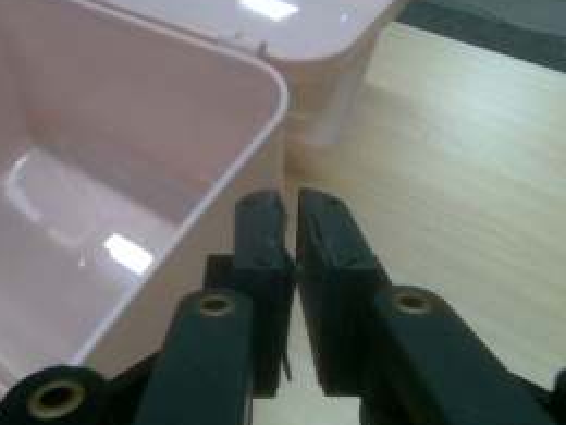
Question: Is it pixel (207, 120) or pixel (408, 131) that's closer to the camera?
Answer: Pixel (207, 120)

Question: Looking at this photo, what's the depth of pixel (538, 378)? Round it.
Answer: 10 in

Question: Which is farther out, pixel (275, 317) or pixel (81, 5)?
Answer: Pixel (81, 5)

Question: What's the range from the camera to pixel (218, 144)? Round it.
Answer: 10 in

